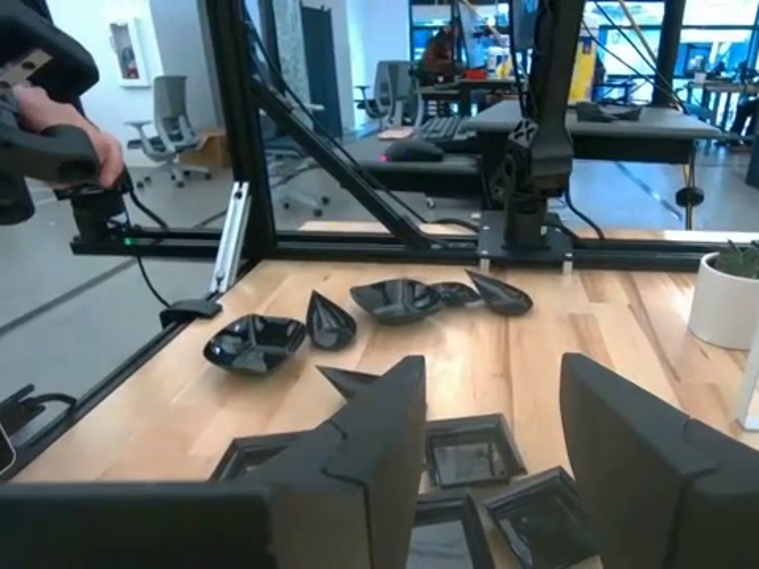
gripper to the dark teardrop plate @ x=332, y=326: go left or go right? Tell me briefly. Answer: Left, as far as I can tell.
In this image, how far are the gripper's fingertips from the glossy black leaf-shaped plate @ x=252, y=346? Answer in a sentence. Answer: The gap is 399mm.
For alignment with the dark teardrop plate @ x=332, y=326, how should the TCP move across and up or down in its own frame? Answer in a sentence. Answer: Go 127mm left and 158mm down.
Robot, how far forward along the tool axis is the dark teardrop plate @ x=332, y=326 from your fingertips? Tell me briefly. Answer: Approximately 366mm.
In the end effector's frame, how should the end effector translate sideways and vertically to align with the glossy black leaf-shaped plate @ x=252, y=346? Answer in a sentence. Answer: Move the gripper 189mm left and 155mm down.
